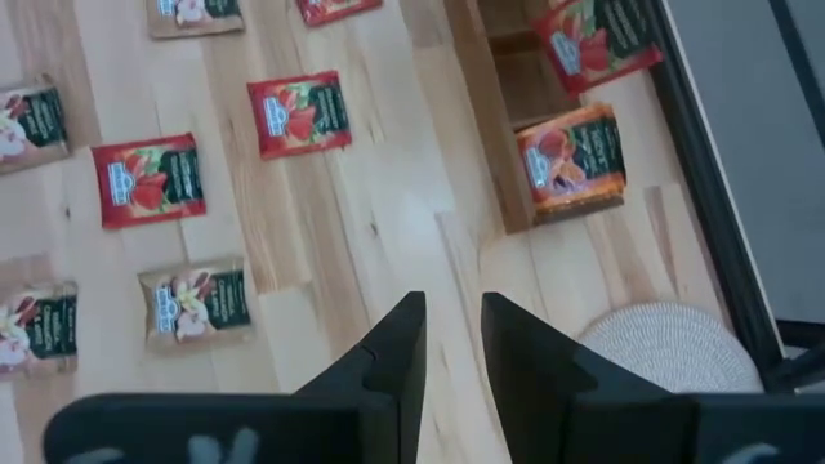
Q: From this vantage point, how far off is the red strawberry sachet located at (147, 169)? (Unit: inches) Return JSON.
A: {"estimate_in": 12.7}
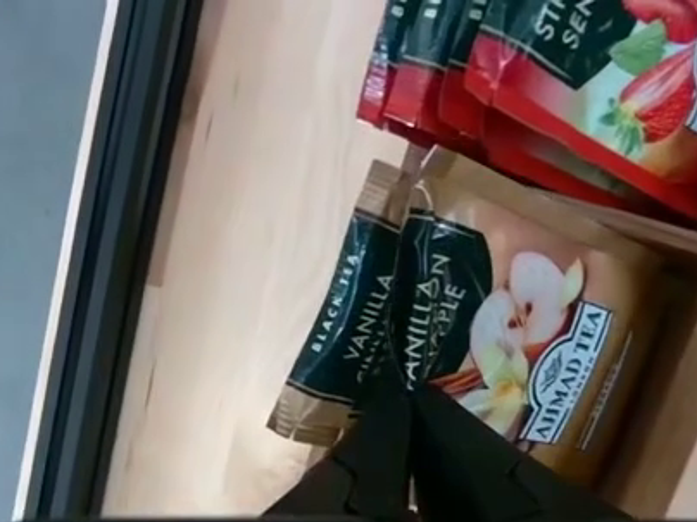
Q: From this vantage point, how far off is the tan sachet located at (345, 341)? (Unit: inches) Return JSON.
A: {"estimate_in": 4.6}
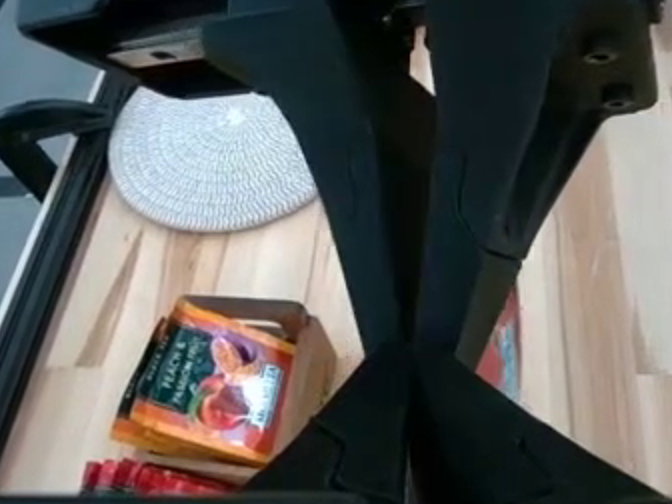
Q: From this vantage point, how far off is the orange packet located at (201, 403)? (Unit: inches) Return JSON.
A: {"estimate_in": 12.2}
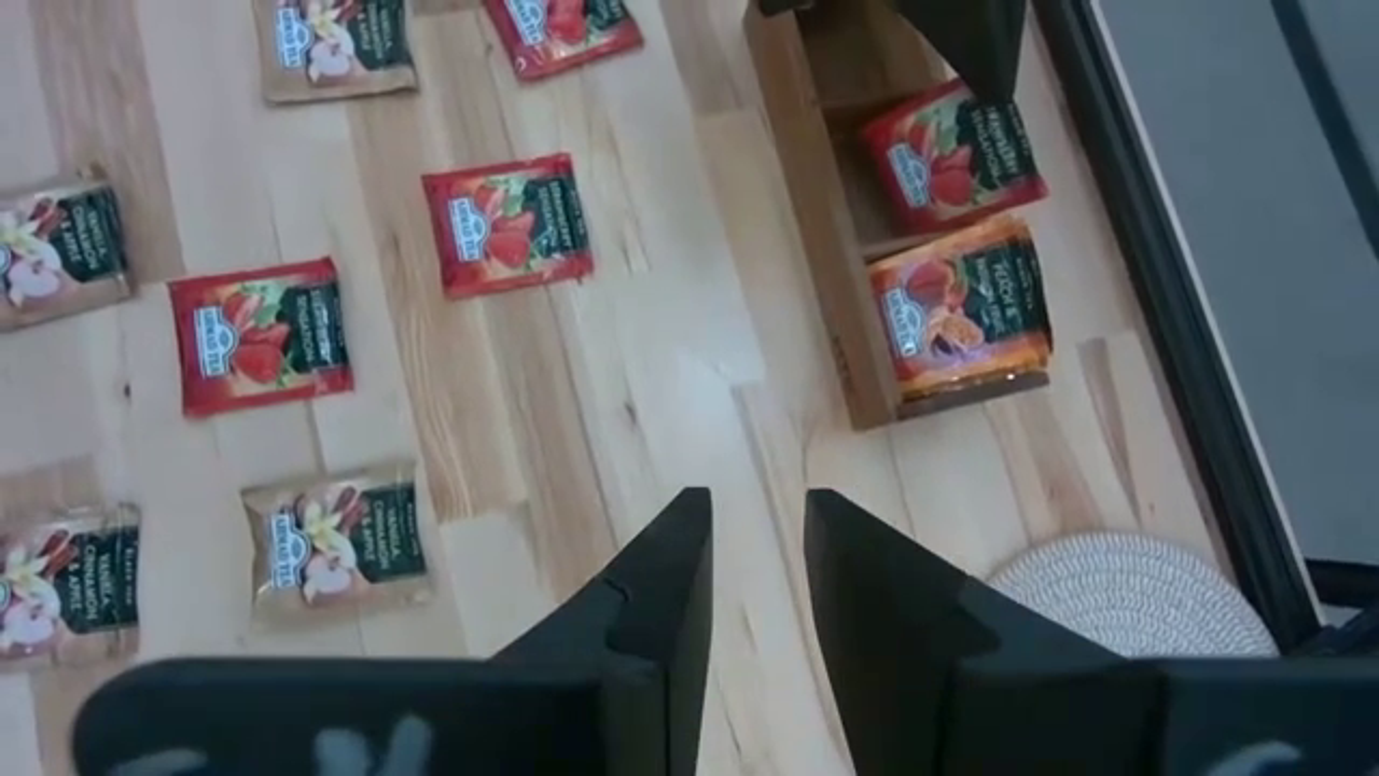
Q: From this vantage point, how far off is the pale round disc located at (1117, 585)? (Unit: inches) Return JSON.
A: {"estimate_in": 14.4}
